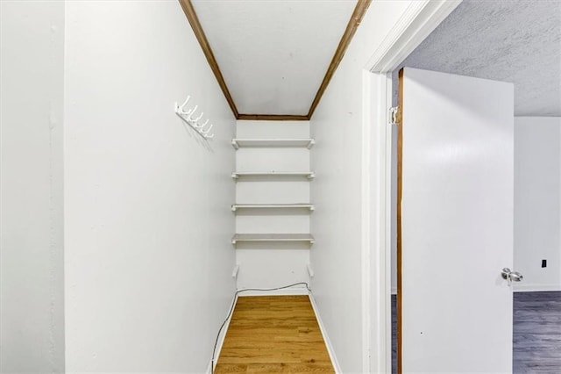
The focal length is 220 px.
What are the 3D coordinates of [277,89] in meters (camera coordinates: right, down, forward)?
(-0.03, -0.94, 2.11)

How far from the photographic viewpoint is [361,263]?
116cm

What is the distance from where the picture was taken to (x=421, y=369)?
1074 mm

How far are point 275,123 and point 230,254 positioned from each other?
1.68 meters

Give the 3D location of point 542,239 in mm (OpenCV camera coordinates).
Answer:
(3403, 678, 2842)

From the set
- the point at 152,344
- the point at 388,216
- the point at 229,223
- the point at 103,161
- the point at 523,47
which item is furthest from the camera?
the point at 229,223

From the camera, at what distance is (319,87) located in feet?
6.82

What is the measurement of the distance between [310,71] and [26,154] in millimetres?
1798

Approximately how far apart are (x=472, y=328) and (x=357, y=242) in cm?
70

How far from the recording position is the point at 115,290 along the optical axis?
2.10ft

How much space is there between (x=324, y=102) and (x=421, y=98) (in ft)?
3.51

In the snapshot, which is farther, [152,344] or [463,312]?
[463,312]

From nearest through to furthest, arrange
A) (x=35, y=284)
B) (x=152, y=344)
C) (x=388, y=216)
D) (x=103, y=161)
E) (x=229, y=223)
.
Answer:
(x=35, y=284), (x=103, y=161), (x=152, y=344), (x=388, y=216), (x=229, y=223)

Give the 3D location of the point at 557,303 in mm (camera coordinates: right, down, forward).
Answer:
(3313, 1391, 2617)

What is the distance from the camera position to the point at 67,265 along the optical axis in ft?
1.61

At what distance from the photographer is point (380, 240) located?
42.5 inches

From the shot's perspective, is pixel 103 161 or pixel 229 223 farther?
pixel 229 223

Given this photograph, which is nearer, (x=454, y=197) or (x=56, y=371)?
(x=56, y=371)

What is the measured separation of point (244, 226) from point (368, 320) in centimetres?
195

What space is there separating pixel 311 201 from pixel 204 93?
175 centimetres

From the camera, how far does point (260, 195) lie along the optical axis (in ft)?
9.32

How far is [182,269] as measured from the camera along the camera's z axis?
1125mm

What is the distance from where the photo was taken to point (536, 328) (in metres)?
2.18
